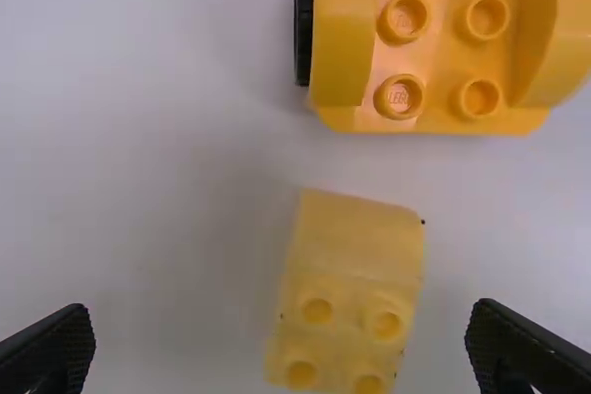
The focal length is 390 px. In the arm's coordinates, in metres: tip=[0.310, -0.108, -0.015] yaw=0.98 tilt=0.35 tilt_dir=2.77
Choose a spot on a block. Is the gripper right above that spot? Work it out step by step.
Block: at (352, 280)
Going straight down, the gripper lands at: (281, 323)
Gap right in the image ≈ 0.017 m
Gap up in the image ≈ 0.013 m
Image right, in the arm's axes = (cos(yaw), sin(yaw)) = (cos(0.98), sin(0.98)) = (0.557, 0.830)
Image up, in the arm's axes = (-sin(yaw), cos(yaw)) = (-0.830, 0.557)
Move = gap right * image right + gap up * image up = 0.017 * (0.557, 0.830) + 0.013 * (-0.830, 0.557) = (-0.001, 0.021) m
Goal = tip + move = (0.310, -0.108) + (-0.001, 0.021) = (0.309, -0.087) m
Distance to move = sqrt((-0.001)^2 + 0.021^2) = 0.021 m
Lined up (within 0.02 m)? 0.021 >= 0.02, so no
